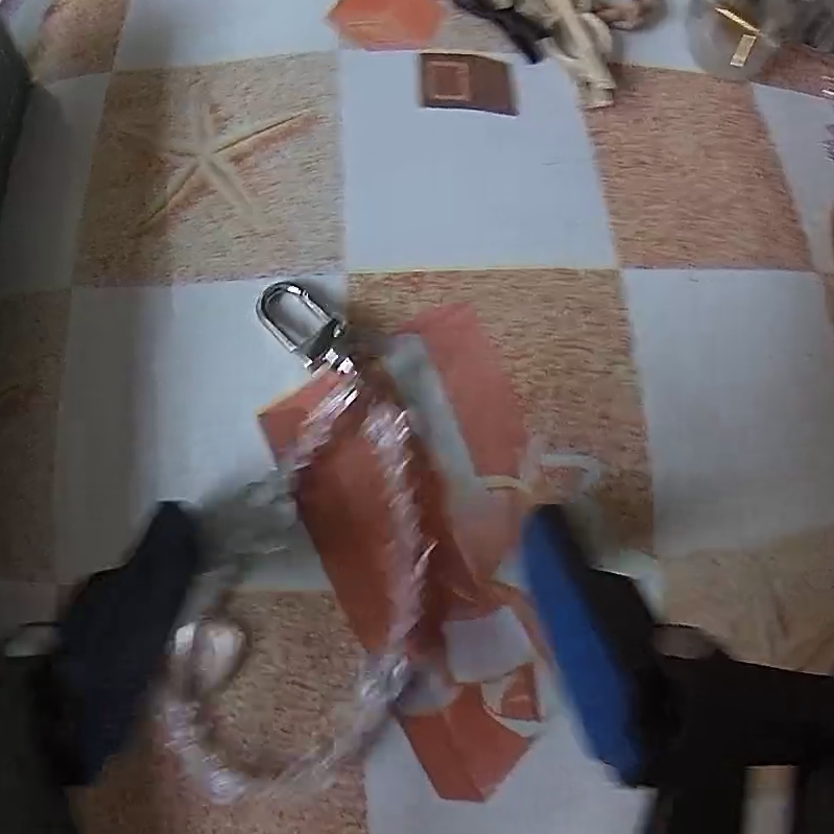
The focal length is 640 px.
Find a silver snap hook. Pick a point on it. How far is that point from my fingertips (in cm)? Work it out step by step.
Where the fingertips would meet: pixel (359, 516), depth ≈ 13.1 cm
Silver snap hook: pixel (286, 307), depth ≈ 13.7 cm
Ahead = object depth - fingertip depth = 13.7 - 13.1 = 0.6 cm
Right of the fingertips ≈ -1.6 cm
Down from the fingertips ≈ -4.4 cm
Distance = √(ahead² + right² + down²) = √(0.6² + (-1.6)² + (-4.4)²) = 4.7 cm
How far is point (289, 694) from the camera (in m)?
0.113
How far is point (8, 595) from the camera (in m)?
0.116
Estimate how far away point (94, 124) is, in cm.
15.2
